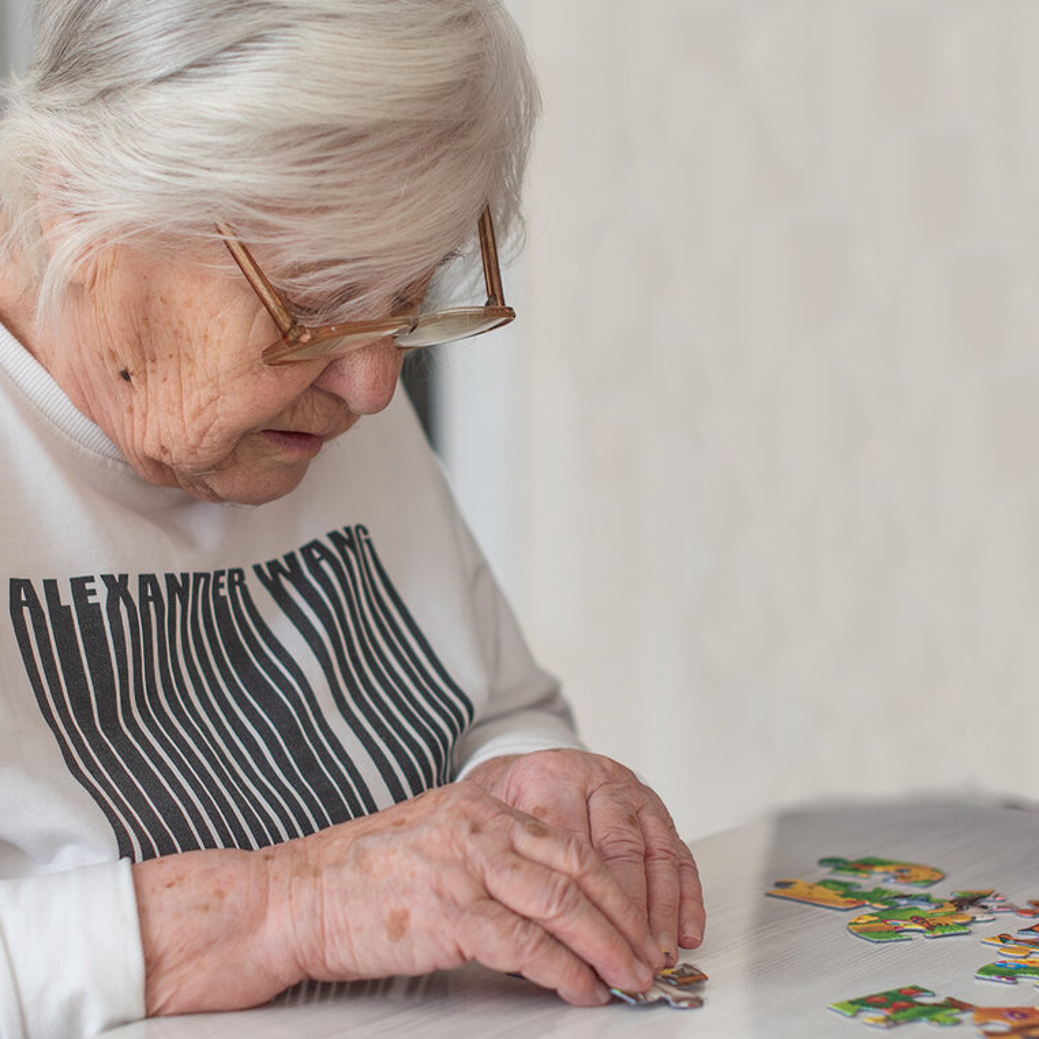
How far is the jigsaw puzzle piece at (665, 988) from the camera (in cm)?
174.4
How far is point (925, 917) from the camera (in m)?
1.849
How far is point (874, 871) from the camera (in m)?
1.956
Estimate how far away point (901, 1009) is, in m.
1.717
